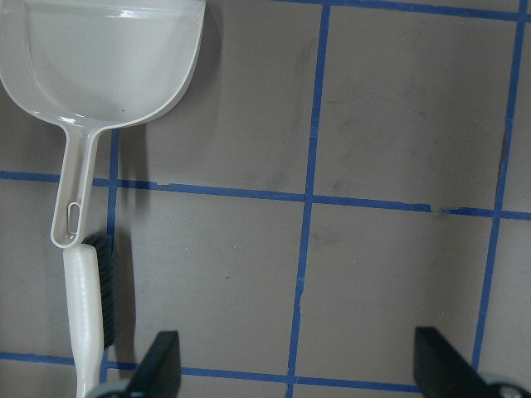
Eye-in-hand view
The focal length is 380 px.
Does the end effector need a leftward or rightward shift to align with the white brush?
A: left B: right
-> A
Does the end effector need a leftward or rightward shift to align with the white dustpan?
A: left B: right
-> A
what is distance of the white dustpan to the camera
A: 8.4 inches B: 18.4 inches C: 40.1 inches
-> B
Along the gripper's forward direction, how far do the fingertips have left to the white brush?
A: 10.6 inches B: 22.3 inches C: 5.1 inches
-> A
